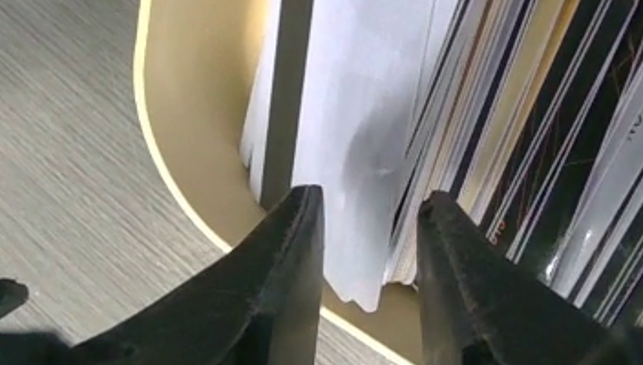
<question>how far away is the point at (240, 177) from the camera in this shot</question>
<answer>Roughly 19.8 centimeters.</answer>
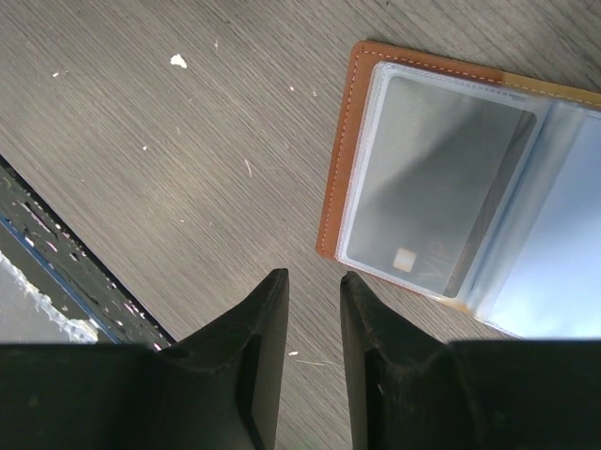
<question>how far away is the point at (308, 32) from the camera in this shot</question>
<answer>Roughly 17.3 centimeters.</answer>
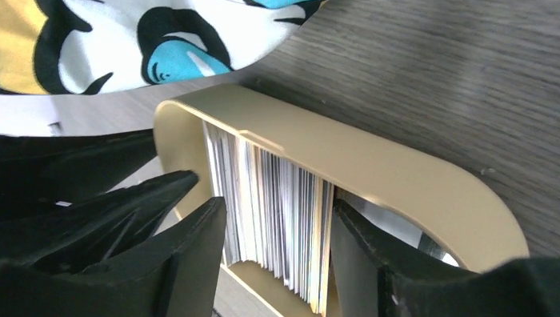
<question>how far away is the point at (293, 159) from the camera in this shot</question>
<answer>Roughly 12.1 centimeters.</answer>
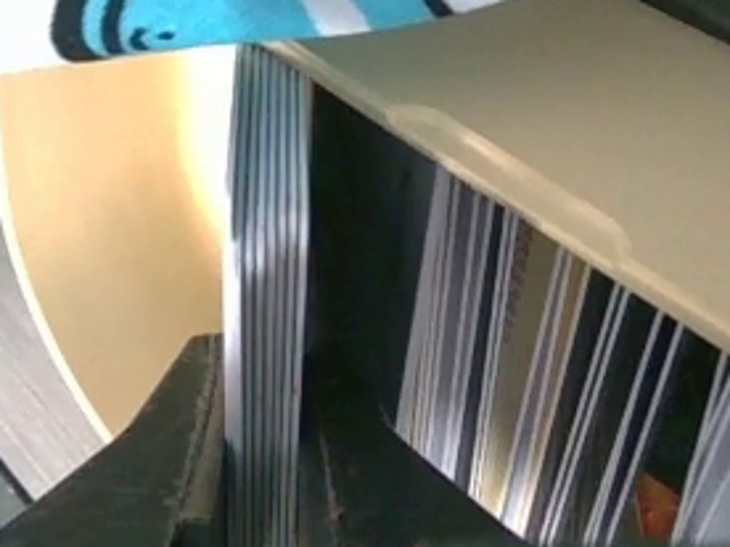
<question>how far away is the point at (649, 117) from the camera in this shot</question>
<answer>Roughly 10.7 centimeters.</answer>
